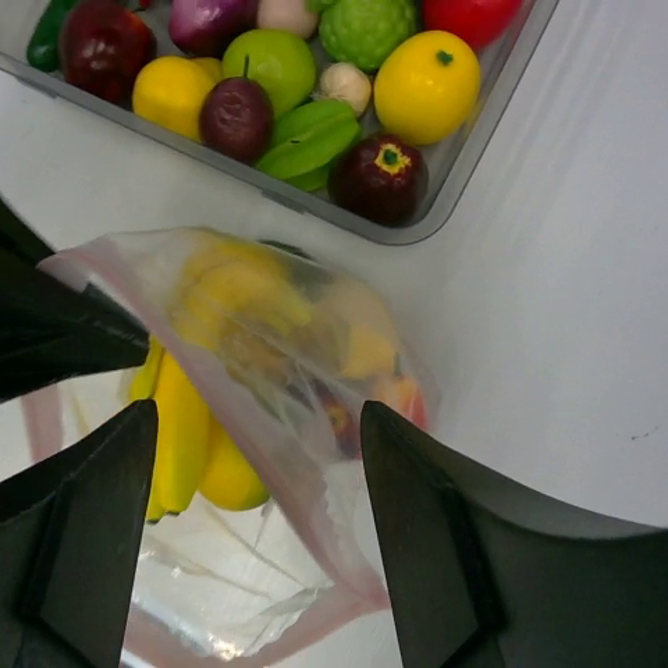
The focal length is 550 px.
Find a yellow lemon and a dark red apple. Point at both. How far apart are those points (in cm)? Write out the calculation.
Yellow lemon: at (425, 82), depth ≈ 40.1 cm
Dark red apple: at (380, 170), depth ≈ 38.2 cm
Gap across the image ≈ 8.1 cm
Depth gap = 40.1 - 38.2 = 1.9 cm
Straight-line distance = √(gap across the image² + depth gap²) = √(8.1² + 1.9²) = 8.3 cm
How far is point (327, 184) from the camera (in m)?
0.434
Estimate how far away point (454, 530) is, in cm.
7.7
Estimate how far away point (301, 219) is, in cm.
47.2
